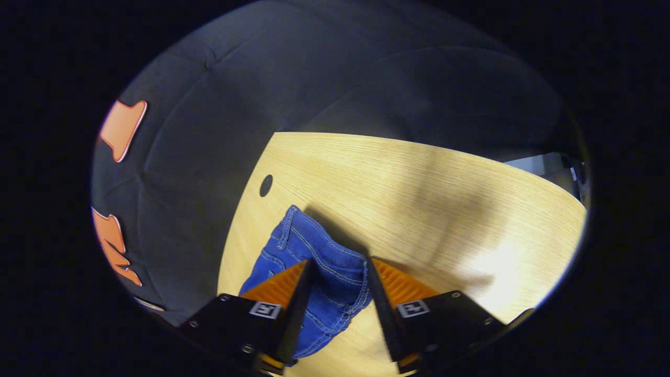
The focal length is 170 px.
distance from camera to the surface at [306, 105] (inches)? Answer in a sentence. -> The depth of the surface at [306, 105] is 17 inches.
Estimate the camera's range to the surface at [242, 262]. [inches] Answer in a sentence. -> The range from the camera to the surface at [242, 262] is 12 inches.
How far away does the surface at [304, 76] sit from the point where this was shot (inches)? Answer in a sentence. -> The surface at [304, 76] is at a depth of 14 inches.
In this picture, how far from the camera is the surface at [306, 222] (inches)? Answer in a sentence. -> In this image, the depth of the surface at [306, 222] is roughly 6 inches.
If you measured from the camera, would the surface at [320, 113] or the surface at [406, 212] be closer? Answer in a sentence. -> In the depth comparison of the surface at [320, 113] and the surface at [406, 212], the closer one is the surface at [406, 212].
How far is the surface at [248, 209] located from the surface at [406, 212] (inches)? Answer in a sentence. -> The vector from the surface at [248, 209] to the surface at [406, 212] has a length of 14 inches.
